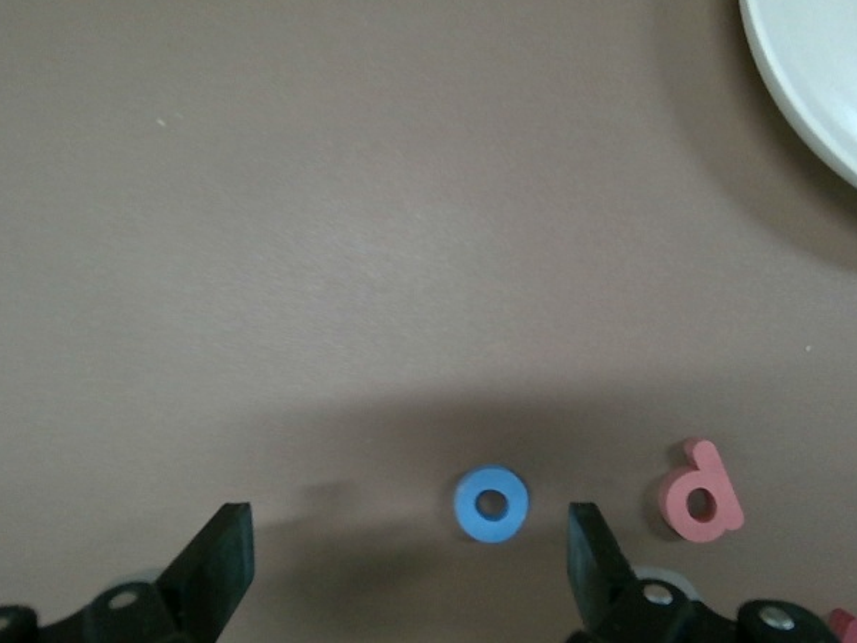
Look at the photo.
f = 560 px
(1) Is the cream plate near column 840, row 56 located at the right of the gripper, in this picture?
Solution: Yep.
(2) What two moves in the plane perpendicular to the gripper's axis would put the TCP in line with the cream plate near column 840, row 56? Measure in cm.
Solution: 16 cm to the right, 15 cm up.
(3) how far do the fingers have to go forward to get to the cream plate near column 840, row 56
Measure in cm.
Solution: About 6 cm.
